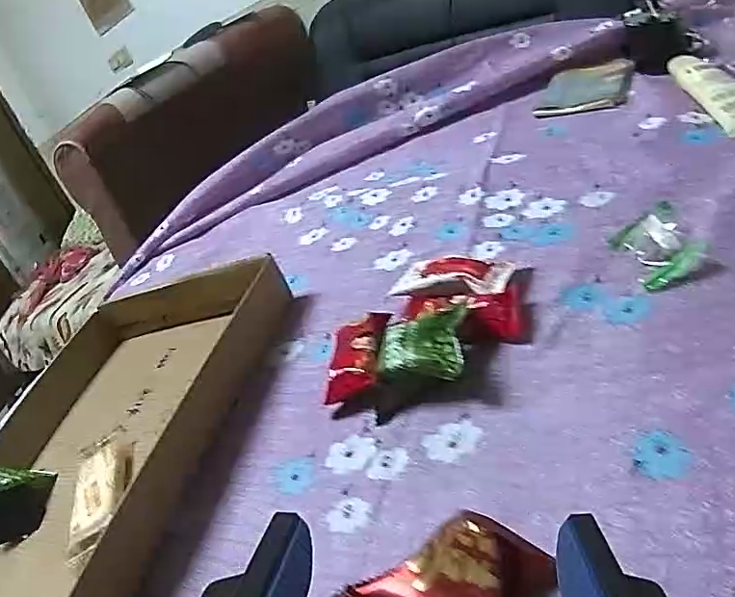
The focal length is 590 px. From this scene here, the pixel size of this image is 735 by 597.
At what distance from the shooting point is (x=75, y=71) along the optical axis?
8.634 ft

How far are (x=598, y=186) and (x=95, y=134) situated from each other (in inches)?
53.63

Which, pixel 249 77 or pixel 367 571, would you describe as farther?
pixel 249 77

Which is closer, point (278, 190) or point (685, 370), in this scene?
point (685, 370)

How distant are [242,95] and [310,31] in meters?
0.310

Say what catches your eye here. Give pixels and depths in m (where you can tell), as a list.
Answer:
- booklet (586,90): 0.491 m
- clear cup (716,6)
- cream tube (725,97): 0.355 m
- dark small box (653,35): 0.464 m

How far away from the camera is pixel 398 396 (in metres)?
0.280

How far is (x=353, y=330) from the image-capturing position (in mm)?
314

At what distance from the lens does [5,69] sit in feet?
9.273

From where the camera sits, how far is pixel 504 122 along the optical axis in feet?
1.687

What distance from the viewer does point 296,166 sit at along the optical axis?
0.620 metres

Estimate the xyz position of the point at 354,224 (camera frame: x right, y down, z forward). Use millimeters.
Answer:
(-11, -58, 468)

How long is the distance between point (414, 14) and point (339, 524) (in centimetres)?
158.0

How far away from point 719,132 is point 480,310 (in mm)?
234

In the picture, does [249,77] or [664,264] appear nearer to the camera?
[664,264]

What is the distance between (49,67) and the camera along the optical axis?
2686 mm

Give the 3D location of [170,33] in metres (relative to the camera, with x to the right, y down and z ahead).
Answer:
(-0.853, -1.139, 2.257)

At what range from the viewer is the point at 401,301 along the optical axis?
35.0cm
